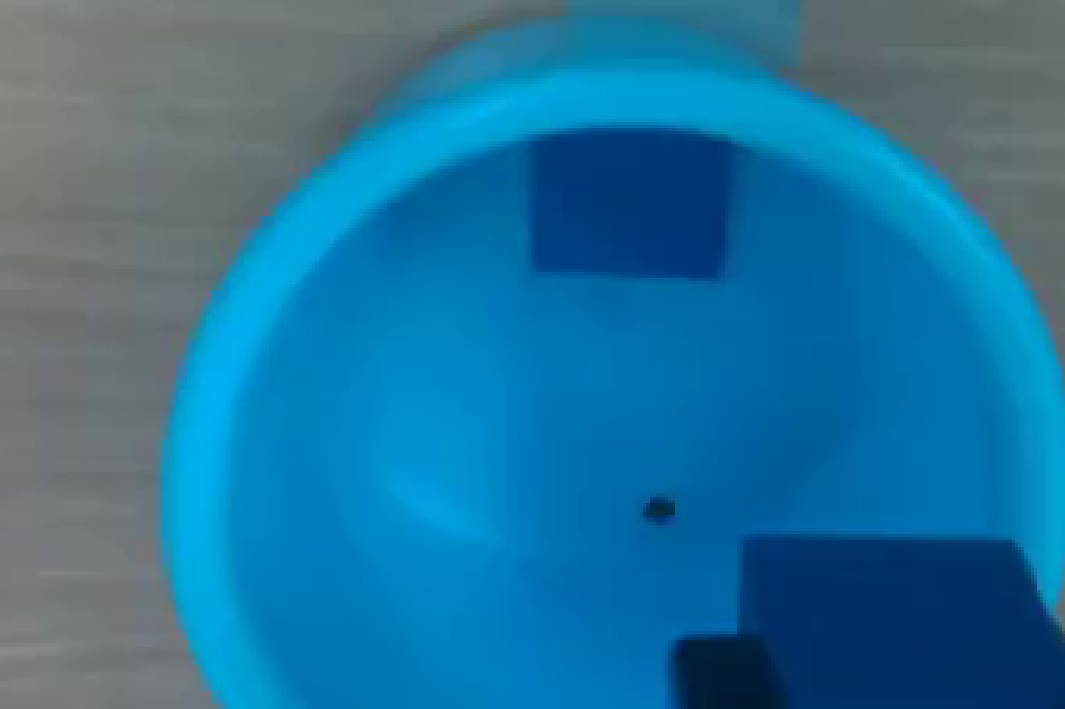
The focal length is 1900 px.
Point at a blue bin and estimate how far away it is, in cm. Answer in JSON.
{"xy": [498, 395], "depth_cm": 28.1}
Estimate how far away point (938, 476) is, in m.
0.239
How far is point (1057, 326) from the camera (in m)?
0.283
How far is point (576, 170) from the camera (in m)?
0.251
